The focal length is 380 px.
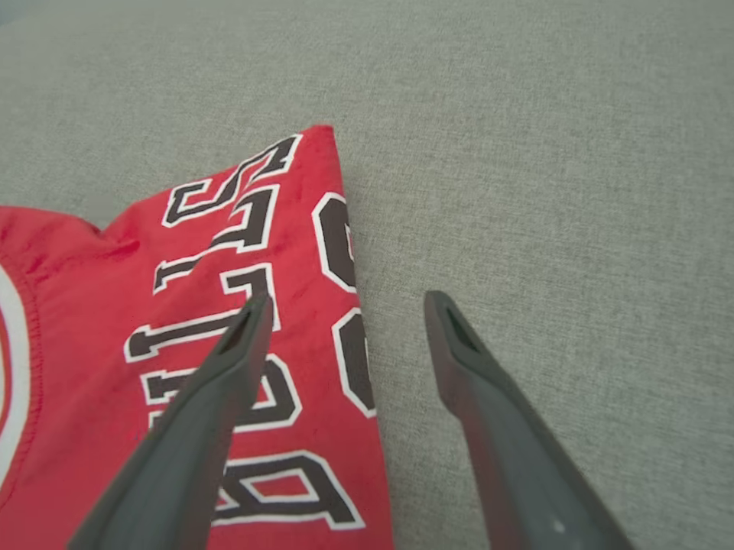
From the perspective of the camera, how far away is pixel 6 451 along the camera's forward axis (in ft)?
0.468

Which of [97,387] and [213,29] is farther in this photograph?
[213,29]

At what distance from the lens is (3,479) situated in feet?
0.462

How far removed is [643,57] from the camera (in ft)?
0.698

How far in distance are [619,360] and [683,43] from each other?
0.194 m

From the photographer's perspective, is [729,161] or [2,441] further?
[729,161]

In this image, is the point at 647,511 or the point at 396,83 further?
the point at 396,83

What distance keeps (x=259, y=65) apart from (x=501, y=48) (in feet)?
0.510

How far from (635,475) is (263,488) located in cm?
12.7

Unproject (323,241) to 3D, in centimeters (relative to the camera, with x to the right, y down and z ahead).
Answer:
(-1.7, -1.3, 14.4)

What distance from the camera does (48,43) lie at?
0.330 metres

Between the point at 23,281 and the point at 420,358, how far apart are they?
185 millimetres

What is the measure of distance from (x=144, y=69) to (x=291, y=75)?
132 mm

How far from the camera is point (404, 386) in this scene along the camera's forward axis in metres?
0.153

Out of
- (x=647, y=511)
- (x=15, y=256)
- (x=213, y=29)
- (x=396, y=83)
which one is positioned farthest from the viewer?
(x=213, y=29)

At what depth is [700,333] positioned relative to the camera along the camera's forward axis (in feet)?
0.488

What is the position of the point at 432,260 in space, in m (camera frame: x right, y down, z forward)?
(0.029, -0.007, 0.172)

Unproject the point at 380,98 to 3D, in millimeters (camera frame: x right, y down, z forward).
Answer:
(7, -103, 219)

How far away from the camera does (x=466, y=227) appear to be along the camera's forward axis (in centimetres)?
17.7

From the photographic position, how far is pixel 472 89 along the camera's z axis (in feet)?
0.701

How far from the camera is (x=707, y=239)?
6.42 inches

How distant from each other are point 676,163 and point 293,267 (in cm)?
17.9

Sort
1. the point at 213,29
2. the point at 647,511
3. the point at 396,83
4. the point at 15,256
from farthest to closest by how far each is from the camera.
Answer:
1. the point at 213,29
2. the point at 396,83
3. the point at 15,256
4. the point at 647,511
